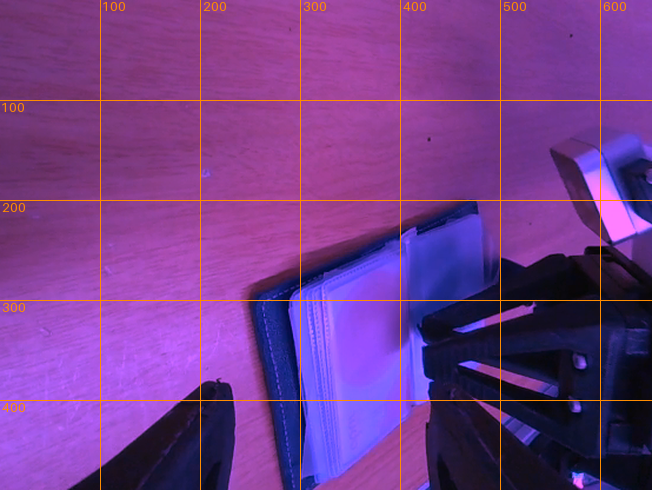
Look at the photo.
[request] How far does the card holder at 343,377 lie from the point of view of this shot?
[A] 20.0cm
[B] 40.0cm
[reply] [A]
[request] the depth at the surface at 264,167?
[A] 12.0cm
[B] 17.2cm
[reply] [B]
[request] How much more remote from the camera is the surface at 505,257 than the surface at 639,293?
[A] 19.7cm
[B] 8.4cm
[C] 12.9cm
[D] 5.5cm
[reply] [C]
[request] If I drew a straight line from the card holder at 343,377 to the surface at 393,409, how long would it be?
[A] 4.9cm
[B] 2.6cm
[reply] [A]
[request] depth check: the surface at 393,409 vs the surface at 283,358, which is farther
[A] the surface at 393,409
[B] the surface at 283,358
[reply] [A]
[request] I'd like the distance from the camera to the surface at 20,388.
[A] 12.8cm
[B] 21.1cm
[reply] [A]
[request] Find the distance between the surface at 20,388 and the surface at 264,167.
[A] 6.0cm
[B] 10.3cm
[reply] [B]
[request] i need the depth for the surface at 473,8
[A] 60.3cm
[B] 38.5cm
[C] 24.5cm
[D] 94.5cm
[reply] [C]
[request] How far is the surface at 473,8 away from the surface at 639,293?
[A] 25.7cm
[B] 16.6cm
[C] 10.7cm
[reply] [B]
